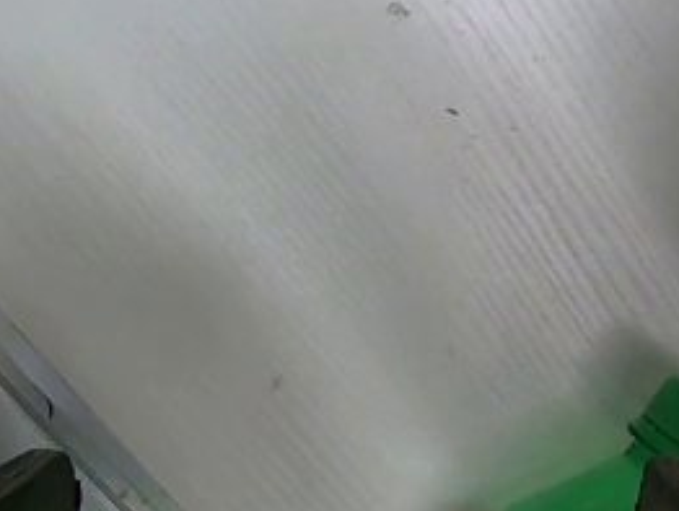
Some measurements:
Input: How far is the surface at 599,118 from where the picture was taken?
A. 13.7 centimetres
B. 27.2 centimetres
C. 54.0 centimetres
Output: B
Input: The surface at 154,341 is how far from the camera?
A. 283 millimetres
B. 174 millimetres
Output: A
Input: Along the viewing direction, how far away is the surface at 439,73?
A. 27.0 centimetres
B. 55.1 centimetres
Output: A
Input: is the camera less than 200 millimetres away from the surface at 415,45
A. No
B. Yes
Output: A
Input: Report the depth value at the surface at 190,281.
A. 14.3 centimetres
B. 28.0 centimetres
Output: B
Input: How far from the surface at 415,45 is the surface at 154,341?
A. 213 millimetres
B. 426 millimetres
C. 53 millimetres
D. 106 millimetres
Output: D
